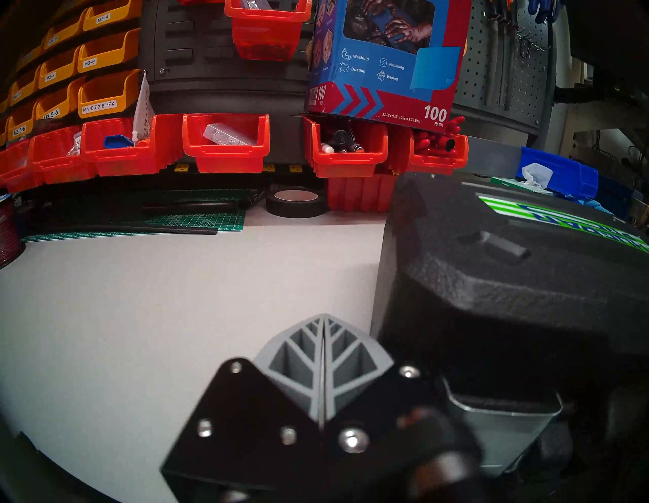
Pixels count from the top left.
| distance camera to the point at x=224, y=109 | 16 inches |
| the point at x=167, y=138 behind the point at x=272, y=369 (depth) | 9 inches |
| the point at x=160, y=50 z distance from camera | 13 inches |
